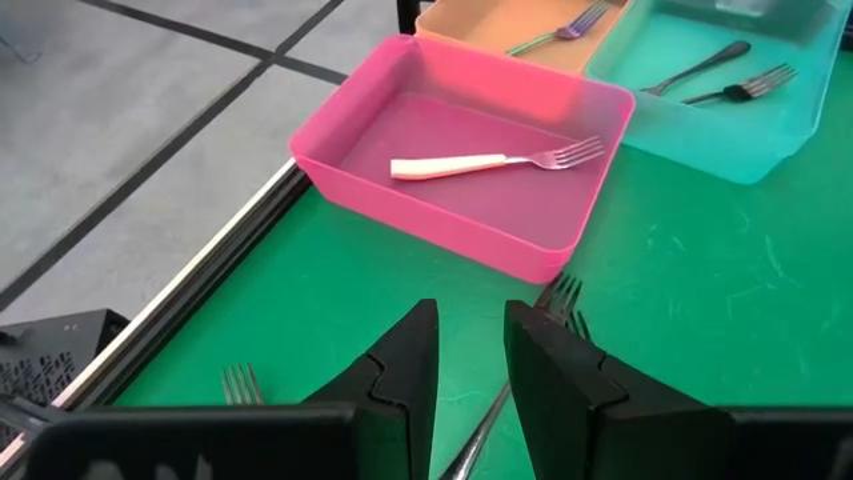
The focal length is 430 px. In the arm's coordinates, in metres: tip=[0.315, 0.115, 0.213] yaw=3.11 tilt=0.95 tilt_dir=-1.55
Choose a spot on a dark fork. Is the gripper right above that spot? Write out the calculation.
Dark fork: pixel (479, 440)
Going straight down, the gripper lands at: (471, 454)
Error right in the picture ≈ 0.006 m
Error up in the picture ≈ 0.008 m
Picture right, in the arm's axes = (cos(yaw), sin(yaw)) = (cos(3.11), sin(3.11)) = (-1.000, 0.032)
Picture up, in the arm's axes = (-sin(yaw), cos(yaw)) = (-0.032, -1.000)
Move = error right · picture right + error up · picture up = 0.006 · (-1.000, 0.032) + 0.008 · (-0.032, -1.000) = (-0.006, -0.008) m
Goal = tip + move = (0.315, 0.115) + (-0.006, -0.008) = (0.309, 0.107) m
Length of the move = √((-0.006)² + (-0.008)²) = 0.010 m
Lined up (within 0.02 m)? 0.010 < 0.02, so yes
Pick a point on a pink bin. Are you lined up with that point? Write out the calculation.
Pink bin: pixel (433, 131)
Going straight down, the gripper lands at: (471, 454)
Error right in the picture ≈ -0.023 m
Error up in the picture ≈ 0.308 m
Picture right, in the arm's axes = (cos(yaw), sin(yaw)) = (cos(3.11), sin(3.11)) = (-1.000, 0.032)
Picture up, in the arm's axes = (-sin(yaw), cos(yaw)) = (-0.032, -1.000)
Move = error right · picture right + error up · picture up = -0.023 · (-1.000, 0.032) + 0.308 · (-0.032, -1.000) = (0.013, -0.309) m
Goal = tip + move = (0.315, 0.115) + (0.013, -0.309) = (0.328, -0.194) m
Length of the move = √(0.013² + (-0.309)²) = 0.309 m
Lined up (within 0.02 m)? 0.309 ≥ 0.02, so no
